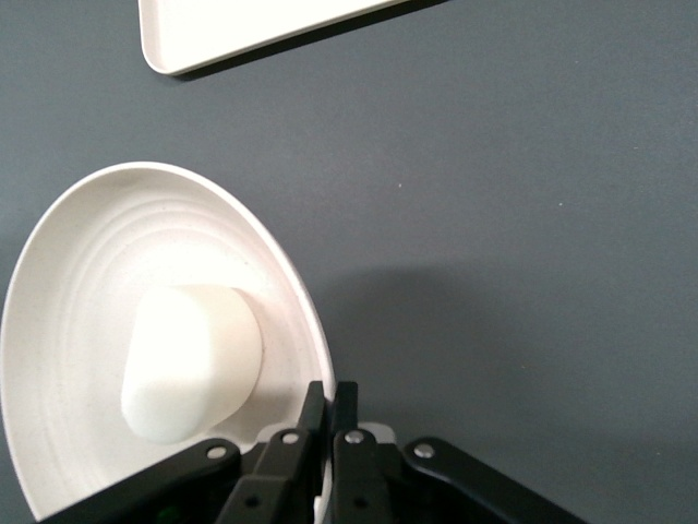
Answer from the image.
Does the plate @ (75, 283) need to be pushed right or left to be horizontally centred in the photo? Right.
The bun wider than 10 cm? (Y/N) N.
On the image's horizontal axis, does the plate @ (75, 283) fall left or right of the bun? Left.
